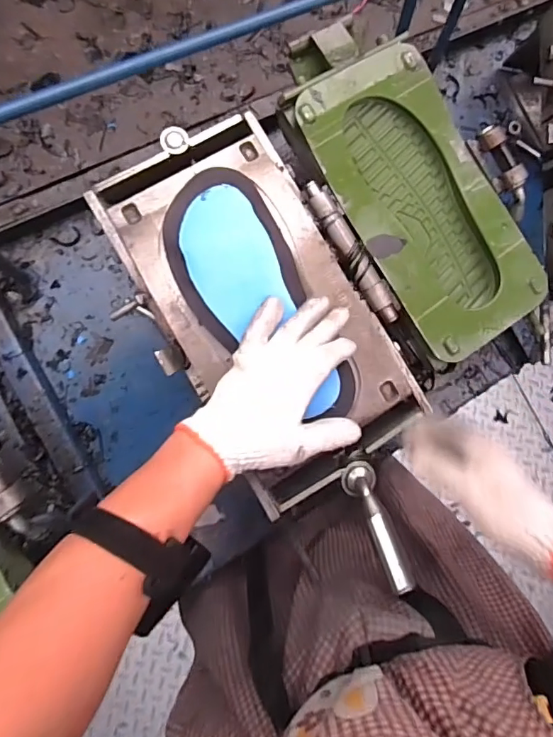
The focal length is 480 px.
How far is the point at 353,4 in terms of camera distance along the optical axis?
70.1 centimetres

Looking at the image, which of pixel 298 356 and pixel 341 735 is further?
pixel 298 356

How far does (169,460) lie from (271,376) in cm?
10.8

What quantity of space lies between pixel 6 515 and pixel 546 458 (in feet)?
4.89

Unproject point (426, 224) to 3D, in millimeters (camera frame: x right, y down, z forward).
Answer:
(177, -173, 527)

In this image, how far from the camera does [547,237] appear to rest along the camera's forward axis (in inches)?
22.41

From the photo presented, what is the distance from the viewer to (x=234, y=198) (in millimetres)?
452

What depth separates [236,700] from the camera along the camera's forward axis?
523mm

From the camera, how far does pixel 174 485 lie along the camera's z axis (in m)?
0.39

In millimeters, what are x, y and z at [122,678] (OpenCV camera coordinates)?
(-353, 703, 1356)

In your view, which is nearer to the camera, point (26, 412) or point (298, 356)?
point (298, 356)

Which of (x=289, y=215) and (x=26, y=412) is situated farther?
(x=26, y=412)

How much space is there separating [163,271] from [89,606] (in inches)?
10.69

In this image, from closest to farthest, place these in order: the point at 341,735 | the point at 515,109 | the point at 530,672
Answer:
the point at 341,735, the point at 530,672, the point at 515,109

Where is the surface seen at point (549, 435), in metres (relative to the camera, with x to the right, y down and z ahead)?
(0.854, 0.189, 1.491)

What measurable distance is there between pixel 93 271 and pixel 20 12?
46.8 cm

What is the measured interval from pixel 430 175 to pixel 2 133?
24.75 inches

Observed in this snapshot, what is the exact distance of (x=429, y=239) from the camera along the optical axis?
53.0cm

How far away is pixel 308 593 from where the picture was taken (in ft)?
1.90

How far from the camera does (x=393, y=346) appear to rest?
1.661ft

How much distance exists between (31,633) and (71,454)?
12.43 inches

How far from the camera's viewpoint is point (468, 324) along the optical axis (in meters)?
0.52

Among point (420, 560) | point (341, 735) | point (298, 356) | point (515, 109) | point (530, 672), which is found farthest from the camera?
point (515, 109)
